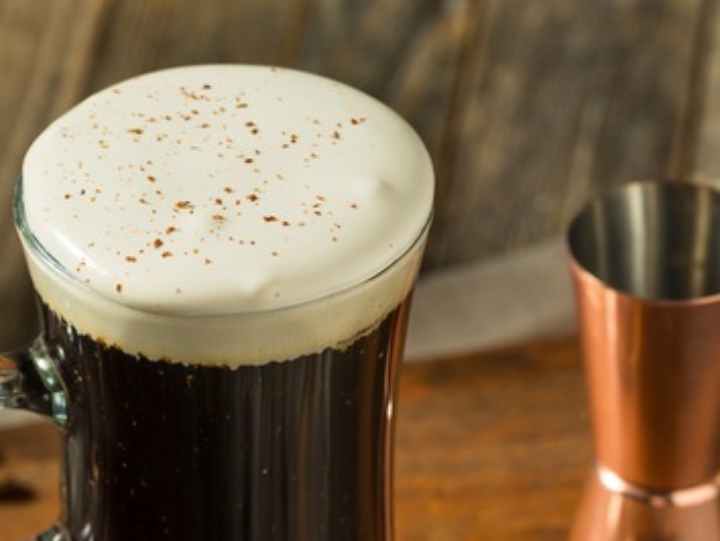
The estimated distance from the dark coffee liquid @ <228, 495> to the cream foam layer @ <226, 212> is 58 mm.
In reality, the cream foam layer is 78 mm wide.
